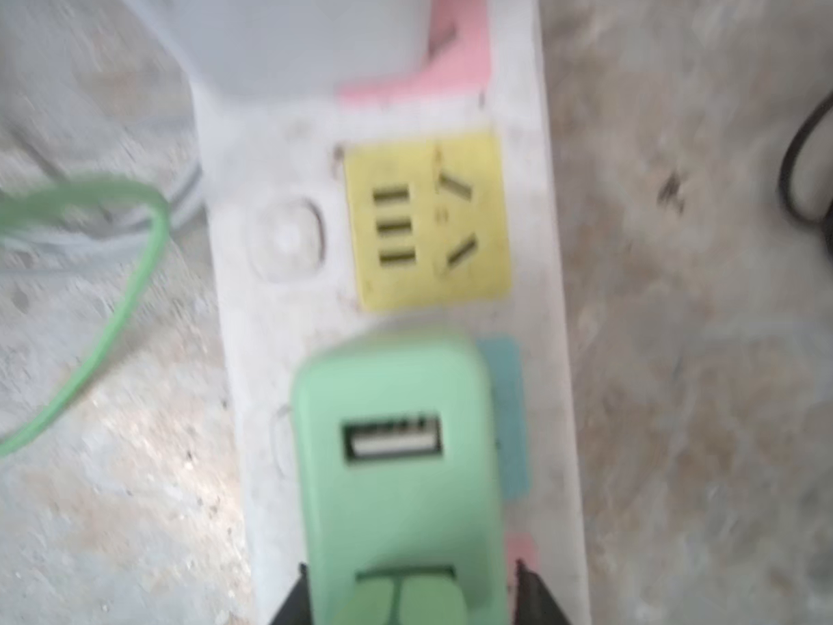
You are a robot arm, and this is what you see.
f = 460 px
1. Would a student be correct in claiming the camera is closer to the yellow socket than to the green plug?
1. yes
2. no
2
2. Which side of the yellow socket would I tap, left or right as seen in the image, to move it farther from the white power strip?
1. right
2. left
2
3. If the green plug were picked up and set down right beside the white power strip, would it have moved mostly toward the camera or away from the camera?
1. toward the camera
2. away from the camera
2
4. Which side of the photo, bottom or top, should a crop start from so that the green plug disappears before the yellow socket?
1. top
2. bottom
2
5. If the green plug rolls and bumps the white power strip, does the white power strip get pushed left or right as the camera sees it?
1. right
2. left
2
